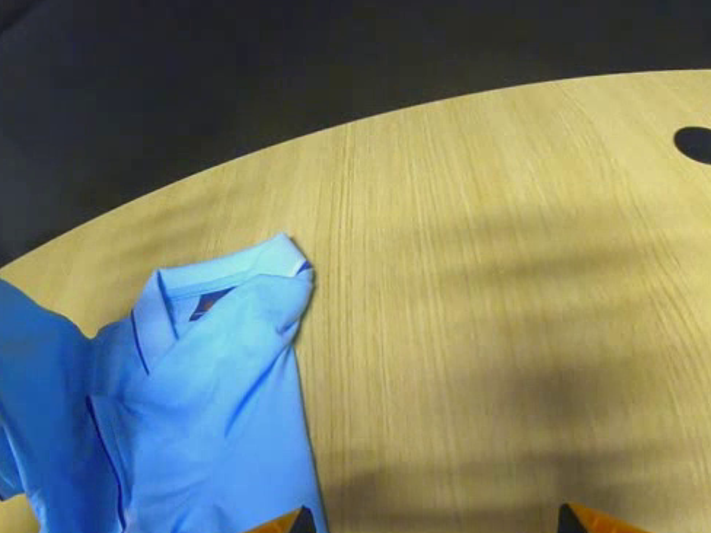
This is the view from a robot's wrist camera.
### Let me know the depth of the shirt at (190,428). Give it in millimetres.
It's roughly 292 millimetres from the lens.

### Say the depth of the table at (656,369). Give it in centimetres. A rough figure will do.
The table at (656,369) sits about 21 centimetres away.

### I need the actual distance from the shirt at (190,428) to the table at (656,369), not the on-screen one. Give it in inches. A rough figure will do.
They're about 12 inches apart.

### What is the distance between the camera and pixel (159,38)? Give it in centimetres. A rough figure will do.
35 centimetres from the camera.

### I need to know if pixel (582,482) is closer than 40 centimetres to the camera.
yes

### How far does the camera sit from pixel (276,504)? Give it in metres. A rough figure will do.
Its depth is about 0.23 metres.

